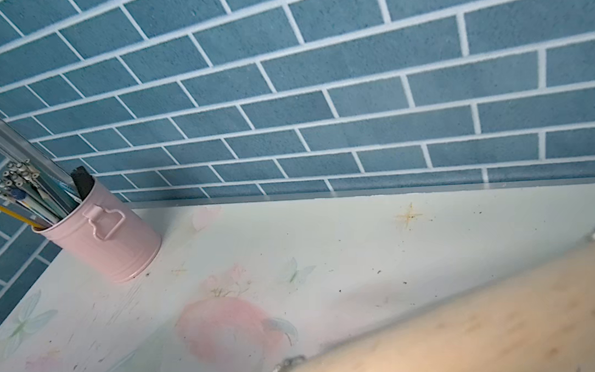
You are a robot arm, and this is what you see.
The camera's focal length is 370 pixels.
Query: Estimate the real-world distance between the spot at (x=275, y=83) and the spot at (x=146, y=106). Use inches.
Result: about 8.4 inches
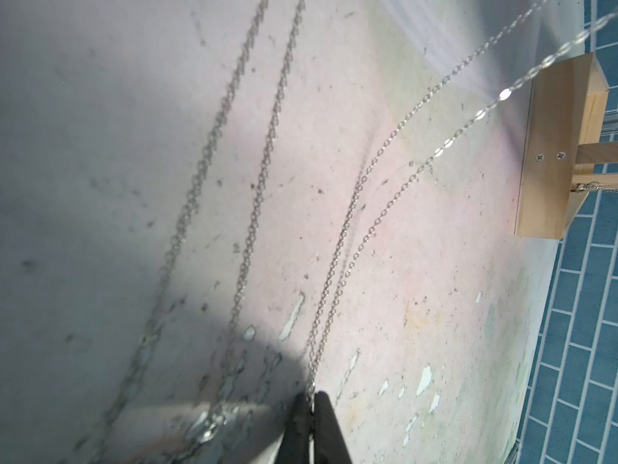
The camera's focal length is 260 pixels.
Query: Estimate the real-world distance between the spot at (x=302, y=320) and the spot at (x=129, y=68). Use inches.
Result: about 3.0 inches
